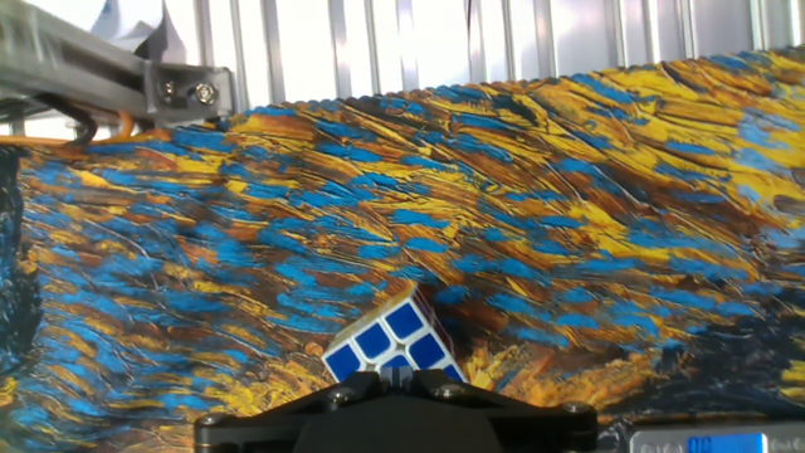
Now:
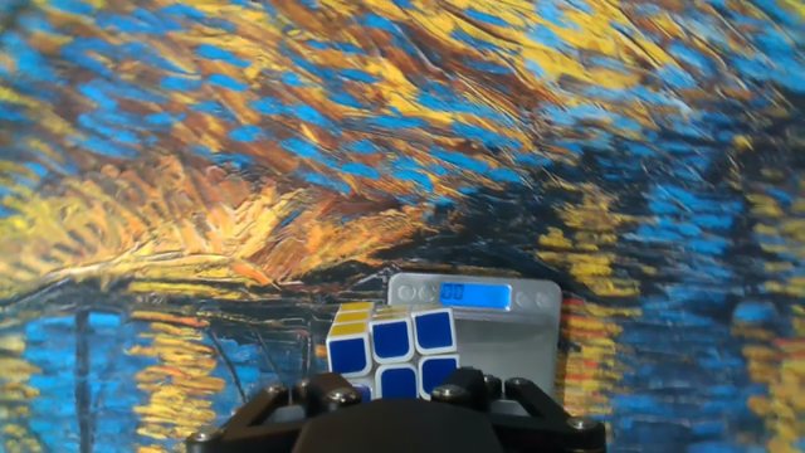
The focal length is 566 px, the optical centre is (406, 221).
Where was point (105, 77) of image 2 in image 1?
[300, 254]
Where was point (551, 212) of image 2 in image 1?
[790, 343]
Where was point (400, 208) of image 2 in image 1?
[626, 357]
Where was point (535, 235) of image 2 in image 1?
[776, 371]
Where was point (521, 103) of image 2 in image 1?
[740, 231]
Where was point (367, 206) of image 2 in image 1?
[589, 359]
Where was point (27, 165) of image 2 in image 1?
[224, 354]
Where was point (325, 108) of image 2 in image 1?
[530, 259]
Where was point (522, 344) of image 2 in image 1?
out of view
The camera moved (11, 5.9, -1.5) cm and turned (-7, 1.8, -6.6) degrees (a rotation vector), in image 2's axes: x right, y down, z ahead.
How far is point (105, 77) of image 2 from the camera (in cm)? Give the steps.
Match in image 1: (300, 254)
Lens distortion: small
Corrected for the turn = (300, 254) rotated by (7, -1.8, 6.6) degrees = (282, 171)
Shift in x = 282 − 105 = 177 px
Pixels from centre = 282 − 406 = -124 px
Depth = (focal length × move right − pixels from centre × move ahead) ÷ shift = (566 × 11 − (-124) × (-1.5)) ÷ 177 = (6226 − 186) ÷ 177 = 6040 ÷ 177 = 34.1 cm
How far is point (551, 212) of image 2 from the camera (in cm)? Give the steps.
Match in image 1: (790, 343)
Lens distortion: small
Corrected for the turn = (790, 343) rotated by (7, -1.8, 6.6) degrees = (744, 311)
Shift in x = 744 − 551 = 193 px
Pixels from centre = 744 − 406 = 338 px
Depth = (focal length × move right − pixels from centre × move ahead) ÷ shift = (566 × 11 − 338 × (-1.5)) ÷ 193 = (6226 − (-507)) ÷ 193 = 6733 ÷ 193 = 34.9 cm
